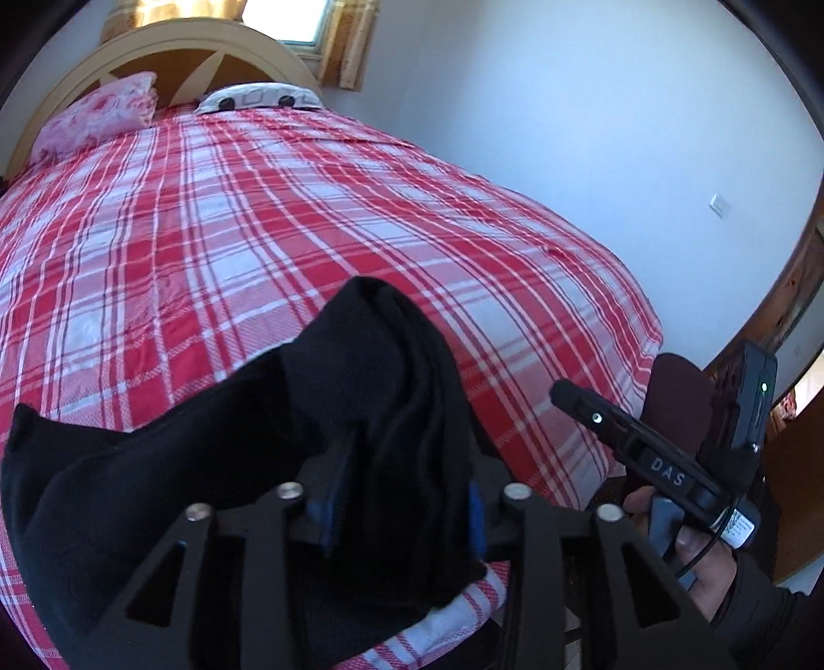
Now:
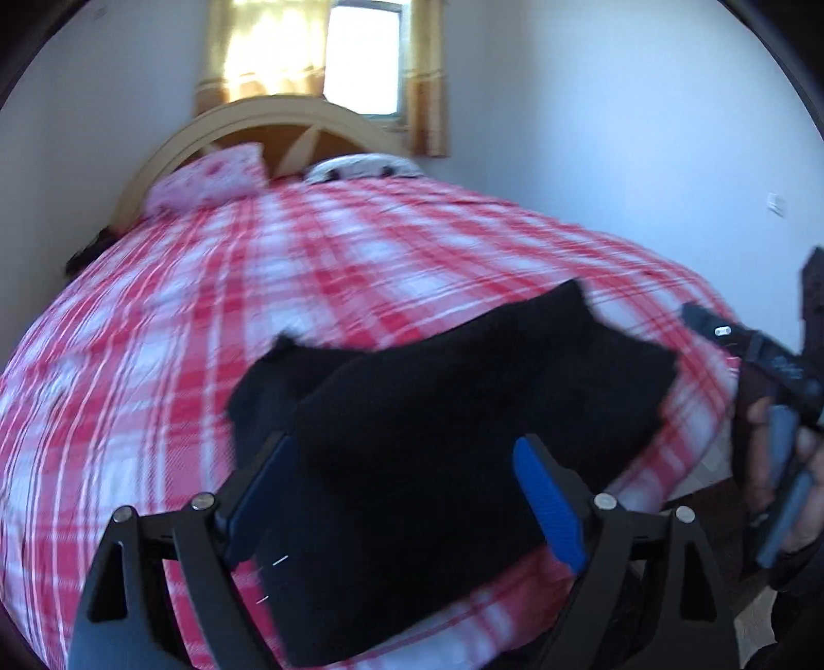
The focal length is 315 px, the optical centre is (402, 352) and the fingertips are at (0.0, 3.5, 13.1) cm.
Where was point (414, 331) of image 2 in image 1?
[196, 349]
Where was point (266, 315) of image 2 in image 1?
[66, 319]
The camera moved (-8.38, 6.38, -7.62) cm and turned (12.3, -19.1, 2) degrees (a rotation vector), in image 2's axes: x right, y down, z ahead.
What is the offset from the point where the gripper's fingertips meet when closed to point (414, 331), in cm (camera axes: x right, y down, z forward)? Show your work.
Match in image 1: (196, 349)
Lens distortion: too large to triangulate
Depth by eye ≈ 29.5 cm
Right of the camera = (x − centre x) × depth ÷ focal length = (414 − 402) × 29.5 ÷ 315 = 1.1 cm
Down from the camera = (y − centre y) × depth ÷ focal length = (331 − 352) × 29.5 ÷ 315 = -2.0 cm
From the fingertips = (right, down, depth) − fingertips = (1.1, -2.0, 29.5) − (0.0, 3.5, 13.1) = (1.1, -5.5, 16.4) cm
Would closing now pinch that exact spot? no
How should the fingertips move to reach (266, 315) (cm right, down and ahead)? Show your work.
Match in image 1: (66, 319)
Lens distortion: too large to triangulate
Depth by eye ≈ 32.9 cm
Right of the camera ≈ -15.3 cm
Down from the camera ≈ -4.2 cm
From the fingertips = (right, down, depth) − fingertips = (-15.3, -4.2, 32.9) − (0.0, 3.5, 13.1) = (-15.3, -7.7, 19.8) cm
Would closing now pinch that exact spot? no
